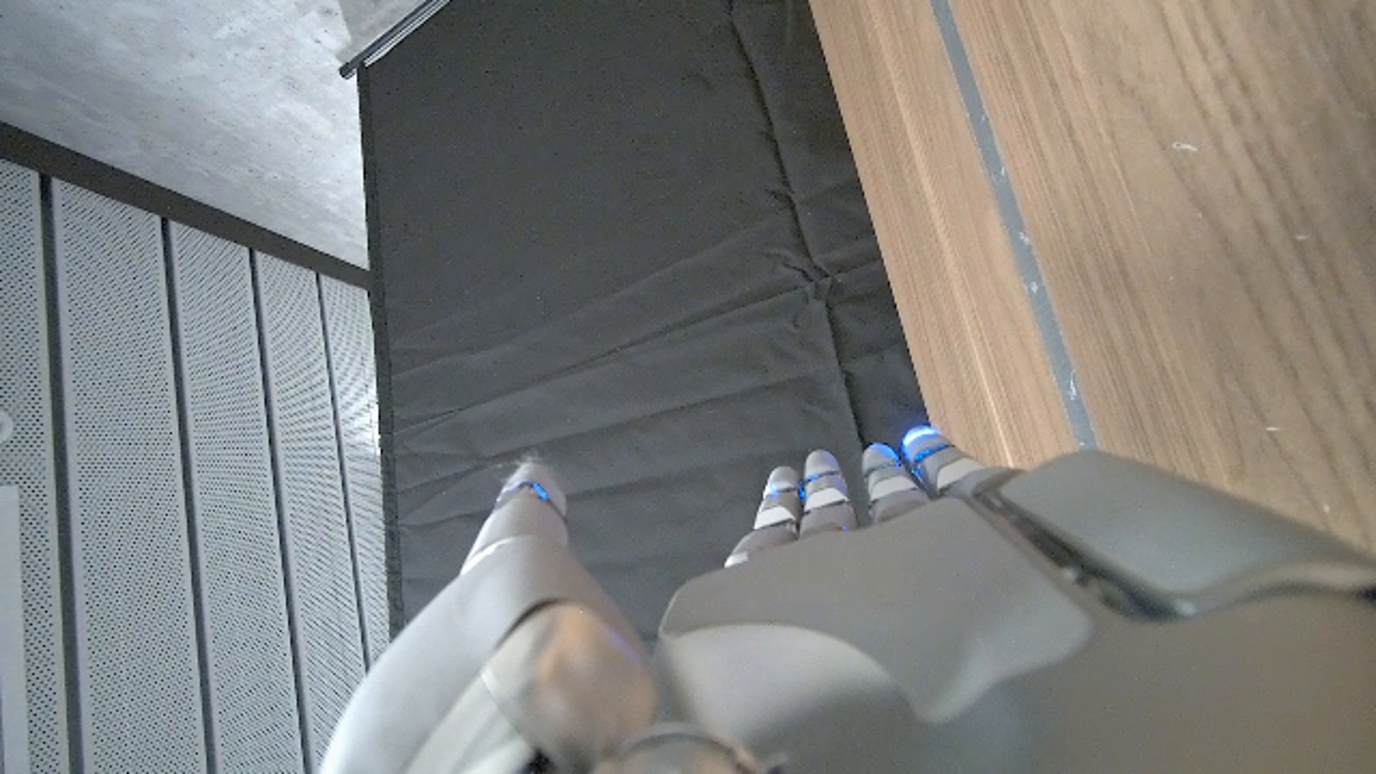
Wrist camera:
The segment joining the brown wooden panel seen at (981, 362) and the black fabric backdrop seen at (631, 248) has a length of 0.533 meters.
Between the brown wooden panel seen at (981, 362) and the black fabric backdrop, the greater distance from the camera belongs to the black fabric backdrop.
